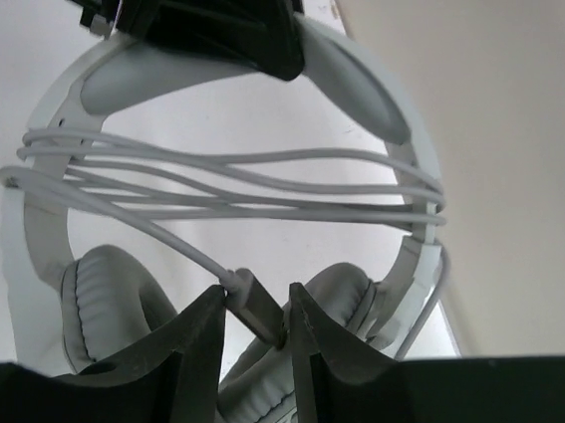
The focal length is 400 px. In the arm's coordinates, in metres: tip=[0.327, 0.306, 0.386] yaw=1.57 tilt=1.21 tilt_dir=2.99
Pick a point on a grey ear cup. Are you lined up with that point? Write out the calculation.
Grey ear cup: pixel (113, 301)
Going straight down, the gripper lands at: (257, 292)
Offset right in the image ≈ -0.051 m
Offset up in the image ≈ -0.003 m
Image right, in the arm's axes = (cos(yaw), sin(yaw)) = (cos(1.57), sin(1.57)) = (0.001, 1.000)
Image up, in the arm's axes = (-sin(yaw), cos(yaw)) = (-1.000, 0.001)
Move = offset right × image right + offset up × image up = -0.051 × (0.001, 1.000) + (-0.003) × (-1.000, 0.001) = (0.003, -0.051) m
Target = tip + move = (0.327, 0.306) + (0.003, -0.051) = (0.330, 0.255) m
Length of the move = √(0.003² + (-0.051)²) = 0.051 m
Lined up (within 0.02 m)? 0.051 ≥ 0.02, so no
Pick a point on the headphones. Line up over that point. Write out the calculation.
Headphones: pixel (82, 309)
Going straight down, the gripper lands at: (257, 292)
Offset right in the image ≈ -0.061 m
Offset up in the image ≈ -0.006 m
Image right, in the arm's axes = (cos(yaw), sin(yaw)) = (cos(1.57), sin(1.57)) = (0.001, 1.000)
Image up, in the arm's axes = (-sin(yaw), cos(yaw)) = (-1.000, 0.001)
Move = offset right × image right + offset up × image up = -0.061 × (0.001, 1.000) + (-0.006) × (-1.000, 0.001) = (0.006, -0.061) m
Target = tip + move = (0.327, 0.306) + (0.006, -0.061) = (0.333, 0.245) m
Length of the move = √(0.006² + (-0.061)²) = 0.061 m
Lined up before moving (within 0.02 m)? 0.061 ≥ 0.02, so no
